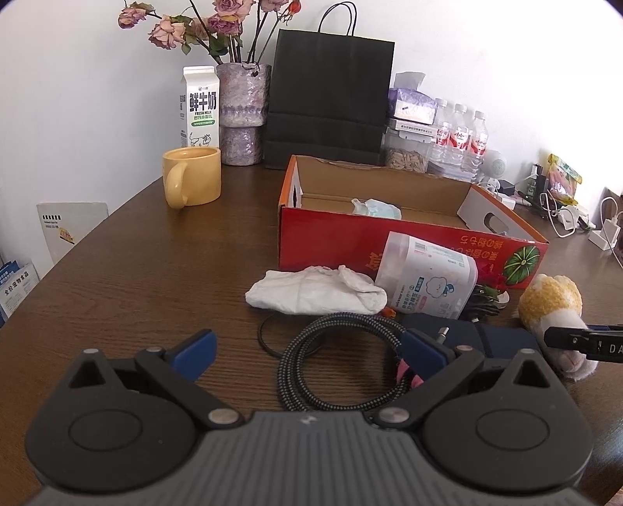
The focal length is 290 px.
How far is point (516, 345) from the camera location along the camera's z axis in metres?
0.187

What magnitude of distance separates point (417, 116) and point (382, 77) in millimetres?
113

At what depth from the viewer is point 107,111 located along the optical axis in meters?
0.621

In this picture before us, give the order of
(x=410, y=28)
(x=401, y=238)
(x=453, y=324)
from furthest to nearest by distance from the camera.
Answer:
(x=410, y=28) > (x=401, y=238) > (x=453, y=324)

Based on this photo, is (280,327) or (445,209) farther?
(445,209)

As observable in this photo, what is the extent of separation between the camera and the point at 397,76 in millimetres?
586

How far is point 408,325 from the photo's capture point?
0.683 feet

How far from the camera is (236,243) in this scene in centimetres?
33.4

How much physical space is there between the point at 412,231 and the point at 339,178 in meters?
0.231

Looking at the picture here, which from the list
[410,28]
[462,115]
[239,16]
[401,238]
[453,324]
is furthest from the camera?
[462,115]

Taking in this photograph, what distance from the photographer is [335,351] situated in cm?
21.3

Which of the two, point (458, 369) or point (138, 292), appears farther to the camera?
point (138, 292)

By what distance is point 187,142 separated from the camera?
0.528m

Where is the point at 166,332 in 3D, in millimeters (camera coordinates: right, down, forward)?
(-114, 58, 208)

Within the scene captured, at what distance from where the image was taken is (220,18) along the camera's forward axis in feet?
1.219

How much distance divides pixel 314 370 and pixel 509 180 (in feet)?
2.895

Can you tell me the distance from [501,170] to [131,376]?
0.868 m

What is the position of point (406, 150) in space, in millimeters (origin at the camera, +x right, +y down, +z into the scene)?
(218, -249, 600)

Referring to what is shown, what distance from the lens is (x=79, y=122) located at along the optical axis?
24.54 inches

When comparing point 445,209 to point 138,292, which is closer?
point 138,292

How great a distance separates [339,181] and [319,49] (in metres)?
0.320

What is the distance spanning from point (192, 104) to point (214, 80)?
0.225 ft

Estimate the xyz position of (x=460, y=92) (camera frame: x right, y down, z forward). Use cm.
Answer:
(40.2, -44.8, 60.5)
